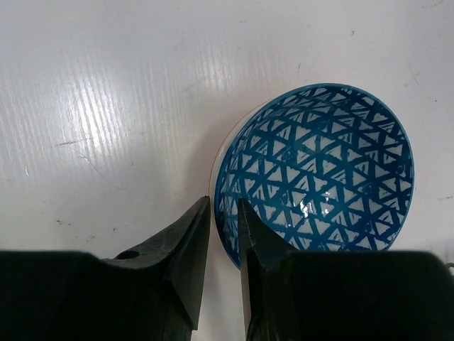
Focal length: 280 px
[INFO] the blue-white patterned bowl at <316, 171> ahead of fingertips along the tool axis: 51 mm
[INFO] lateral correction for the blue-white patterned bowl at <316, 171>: right: 67 mm
